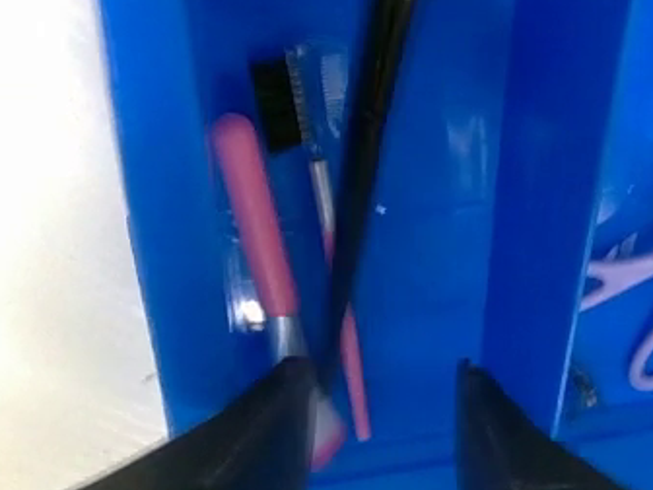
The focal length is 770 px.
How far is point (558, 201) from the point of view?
17.4 cm

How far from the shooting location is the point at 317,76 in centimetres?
19.4

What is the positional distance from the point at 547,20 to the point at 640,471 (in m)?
0.156

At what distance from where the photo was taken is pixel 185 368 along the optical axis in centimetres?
13.6

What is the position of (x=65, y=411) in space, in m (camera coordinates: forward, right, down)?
(0.238, -0.079, 0.051)

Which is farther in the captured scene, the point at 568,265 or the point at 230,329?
the point at 568,265

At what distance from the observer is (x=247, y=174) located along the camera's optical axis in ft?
0.625

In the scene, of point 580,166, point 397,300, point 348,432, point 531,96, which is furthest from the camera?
point 348,432

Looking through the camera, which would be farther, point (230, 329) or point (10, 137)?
point (10, 137)

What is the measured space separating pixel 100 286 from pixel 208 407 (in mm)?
89

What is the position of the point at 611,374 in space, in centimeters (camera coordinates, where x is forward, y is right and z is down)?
(25.9, 10.1, 4.6)

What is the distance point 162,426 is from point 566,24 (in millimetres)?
171

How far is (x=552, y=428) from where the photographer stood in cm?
19.1

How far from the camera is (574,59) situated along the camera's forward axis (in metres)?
0.161

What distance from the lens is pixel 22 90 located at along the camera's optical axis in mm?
190

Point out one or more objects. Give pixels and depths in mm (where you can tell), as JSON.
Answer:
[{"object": "bin", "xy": [138, 113], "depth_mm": 112}, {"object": "small comb-headed brush", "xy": [274, 102], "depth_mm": 194}, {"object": "thin black brush", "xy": [372, 72]}]

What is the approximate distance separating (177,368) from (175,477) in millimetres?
48

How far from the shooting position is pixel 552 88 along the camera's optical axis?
6.82 inches
